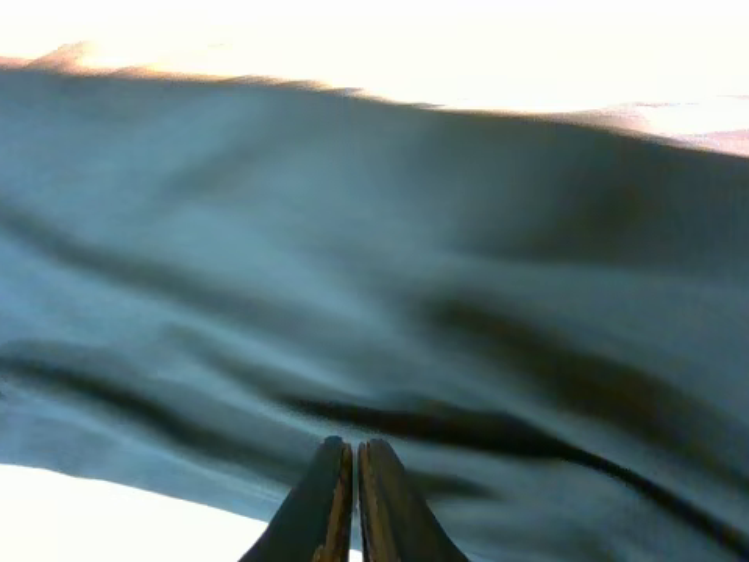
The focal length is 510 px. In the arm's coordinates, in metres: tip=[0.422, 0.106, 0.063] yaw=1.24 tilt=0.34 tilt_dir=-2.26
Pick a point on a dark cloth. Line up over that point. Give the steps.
Dark cloth: pixel (325, 283)
Going straight down, the gripper lands at: (425, 326)
Offset right in the picture ≈ -0.034 m
Offset up in the picture ≈ 0.009 m
Picture right, in the arm's axes = (cos(yaw), sin(yaw)) = (cos(1.24), sin(1.24)) = (0.325, 0.946)
Picture up, in the arm's axes = (-sin(yaw), cos(yaw)) = (-0.946, 0.325)
Move = offset right · picture right + offset up · picture up = -0.034 · (0.325, 0.946) + 0.009 · (-0.946, 0.325) = (-0.020, -0.029) m
Target = tip + move = (0.422, 0.106) + (-0.020, -0.029) = (0.402, 0.077) m
Length of the move = √((-0.020)² + (-0.029)²) = 0.035 m
Lined up to begin with (within 0.02 m)? 0.035 ≥ 0.02, so no
